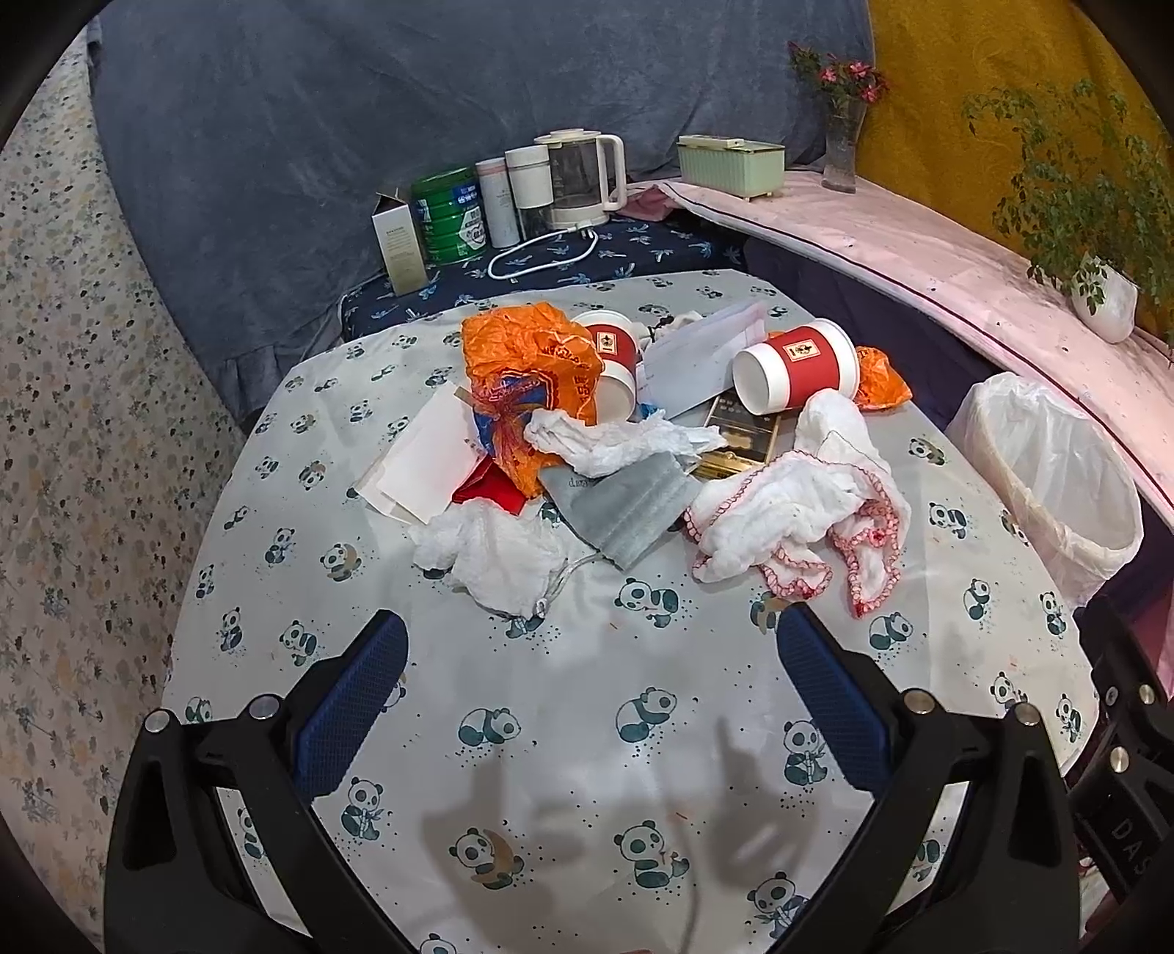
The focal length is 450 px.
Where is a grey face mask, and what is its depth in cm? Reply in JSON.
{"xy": [621, 514], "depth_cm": 26.6}
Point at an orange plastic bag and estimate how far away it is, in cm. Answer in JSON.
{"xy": [527, 359], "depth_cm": 26.0}
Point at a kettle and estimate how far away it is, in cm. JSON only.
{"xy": [580, 183], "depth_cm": 78.0}
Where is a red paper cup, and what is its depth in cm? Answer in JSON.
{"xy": [780, 372], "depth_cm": 29.2}
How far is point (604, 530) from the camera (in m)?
0.266
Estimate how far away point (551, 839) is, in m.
0.158
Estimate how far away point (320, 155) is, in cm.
55.8
